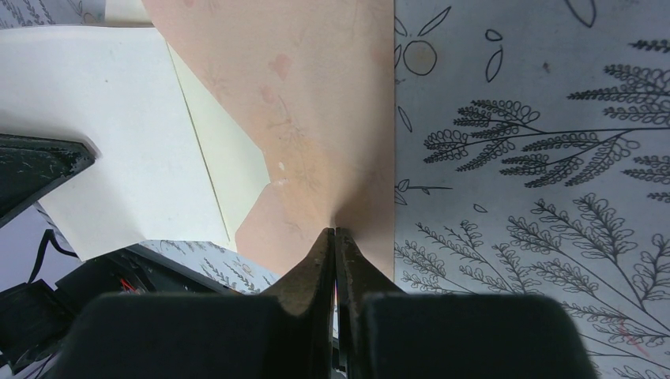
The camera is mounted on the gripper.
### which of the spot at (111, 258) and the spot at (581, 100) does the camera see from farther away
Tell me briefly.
Farther: the spot at (111, 258)

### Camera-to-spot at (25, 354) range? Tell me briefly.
About 37.5 centimetres from the camera.

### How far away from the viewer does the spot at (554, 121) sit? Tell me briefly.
8.1 centimetres.

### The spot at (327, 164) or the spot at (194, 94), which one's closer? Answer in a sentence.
The spot at (327, 164) is closer to the camera.

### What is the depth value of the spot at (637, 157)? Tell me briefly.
About 7.5 centimetres.

